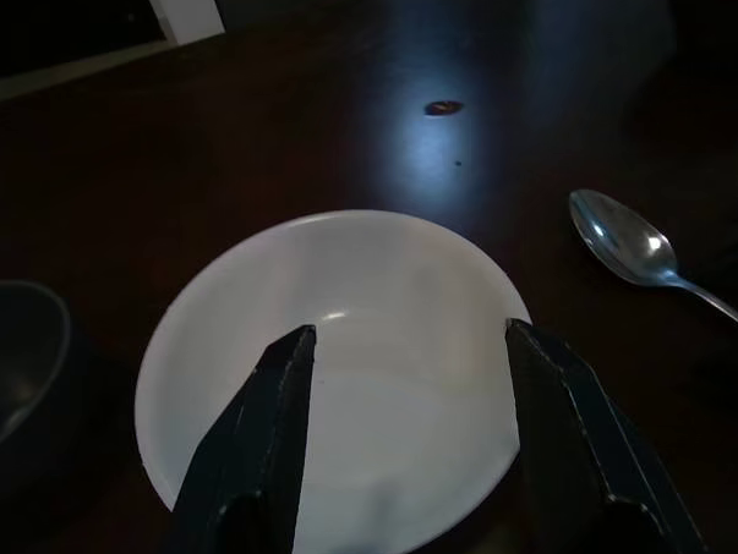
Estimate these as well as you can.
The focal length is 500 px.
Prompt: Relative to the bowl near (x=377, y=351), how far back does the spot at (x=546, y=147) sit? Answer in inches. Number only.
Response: 4.1

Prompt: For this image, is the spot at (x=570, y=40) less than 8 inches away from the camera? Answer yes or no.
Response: No.

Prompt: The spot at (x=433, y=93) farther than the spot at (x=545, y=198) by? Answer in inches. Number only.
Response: 4.1

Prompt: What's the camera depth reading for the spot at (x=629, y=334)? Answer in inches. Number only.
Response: 9.2

